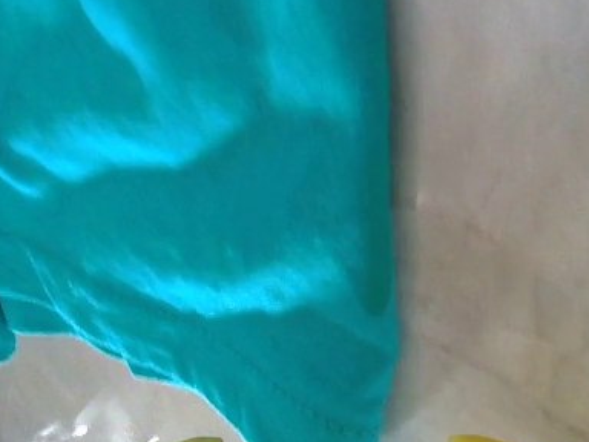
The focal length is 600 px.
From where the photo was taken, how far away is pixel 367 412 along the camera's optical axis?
11.1 cm

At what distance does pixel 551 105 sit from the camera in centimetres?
7.0

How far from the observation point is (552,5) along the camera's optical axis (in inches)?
2.58

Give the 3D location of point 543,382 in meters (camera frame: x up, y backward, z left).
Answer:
(-0.024, -0.088, -0.038)

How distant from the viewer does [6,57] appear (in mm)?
129

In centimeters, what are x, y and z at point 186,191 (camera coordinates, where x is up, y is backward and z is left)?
(0.5, -11.3, 2.0)

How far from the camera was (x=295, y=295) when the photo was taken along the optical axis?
10.7 cm

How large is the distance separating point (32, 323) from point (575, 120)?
0.533 feet

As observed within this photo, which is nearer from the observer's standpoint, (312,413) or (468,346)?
(468,346)

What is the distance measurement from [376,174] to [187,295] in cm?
5.5

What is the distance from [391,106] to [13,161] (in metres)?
0.098

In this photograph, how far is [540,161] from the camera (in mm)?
74

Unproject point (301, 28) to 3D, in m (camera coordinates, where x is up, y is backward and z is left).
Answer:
(0.026, -0.082, -0.001)

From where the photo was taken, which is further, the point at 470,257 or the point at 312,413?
the point at 312,413

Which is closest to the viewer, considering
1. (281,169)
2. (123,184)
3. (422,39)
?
(422,39)

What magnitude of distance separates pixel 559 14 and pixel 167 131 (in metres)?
0.067

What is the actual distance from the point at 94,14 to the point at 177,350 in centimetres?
7.2

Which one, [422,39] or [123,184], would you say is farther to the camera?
[123,184]

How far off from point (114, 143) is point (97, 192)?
0.057ft

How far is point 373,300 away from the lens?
9.8 centimetres

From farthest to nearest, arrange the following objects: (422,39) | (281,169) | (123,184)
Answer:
(123,184) > (281,169) > (422,39)

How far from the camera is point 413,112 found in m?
0.082

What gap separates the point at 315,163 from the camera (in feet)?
0.302
